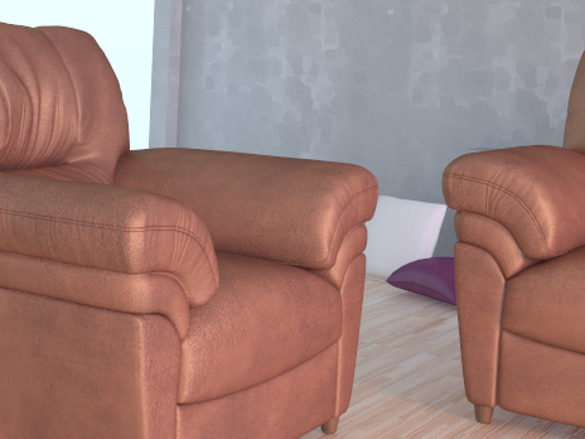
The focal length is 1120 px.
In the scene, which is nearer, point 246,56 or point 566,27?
point 566,27

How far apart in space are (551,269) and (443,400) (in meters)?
0.52

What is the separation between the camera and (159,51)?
5.20 metres

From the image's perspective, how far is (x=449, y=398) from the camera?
9.82ft

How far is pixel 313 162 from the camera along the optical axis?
103 inches

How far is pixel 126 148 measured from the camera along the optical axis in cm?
287

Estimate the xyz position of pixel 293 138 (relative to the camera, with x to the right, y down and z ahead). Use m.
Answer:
(0.00, -0.36, 4.98)

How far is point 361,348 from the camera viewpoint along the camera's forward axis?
3429 mm

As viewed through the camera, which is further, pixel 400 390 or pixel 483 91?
pixel 483 91

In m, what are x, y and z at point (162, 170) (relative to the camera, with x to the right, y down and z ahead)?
(-0.32, -0.12, 2.73)

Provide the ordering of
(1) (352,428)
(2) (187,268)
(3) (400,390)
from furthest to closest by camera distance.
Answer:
(3) (400,390), (1) (352,428), (2) (187,268)

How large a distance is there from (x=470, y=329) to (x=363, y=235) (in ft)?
1.24

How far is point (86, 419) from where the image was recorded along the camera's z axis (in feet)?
6.61

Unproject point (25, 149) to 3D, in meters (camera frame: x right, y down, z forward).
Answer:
(-0.62, -0.16, 2.55)

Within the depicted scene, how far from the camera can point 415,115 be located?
15.3 feet

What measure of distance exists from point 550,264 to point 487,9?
6.68 ft

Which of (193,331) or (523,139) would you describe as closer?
(193,331)

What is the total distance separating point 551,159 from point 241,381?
1.17 m

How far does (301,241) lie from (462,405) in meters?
0.75

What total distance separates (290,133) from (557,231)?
2452 mm

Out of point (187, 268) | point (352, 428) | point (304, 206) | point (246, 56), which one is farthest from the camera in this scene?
point (246, 56)

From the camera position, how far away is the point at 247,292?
222 cm

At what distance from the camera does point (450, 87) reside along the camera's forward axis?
4580 mm
